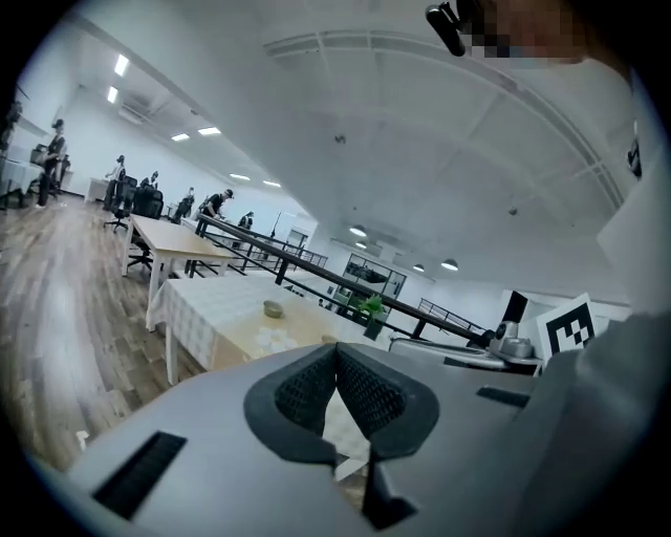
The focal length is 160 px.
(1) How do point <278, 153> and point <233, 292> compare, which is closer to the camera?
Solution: point <233, 292>
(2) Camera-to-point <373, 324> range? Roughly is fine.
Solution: 3 ft
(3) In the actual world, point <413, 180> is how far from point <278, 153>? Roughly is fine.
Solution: 9 ft
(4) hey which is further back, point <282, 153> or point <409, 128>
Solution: point <282, 153>
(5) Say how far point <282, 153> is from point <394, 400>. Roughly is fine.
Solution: 11 ft
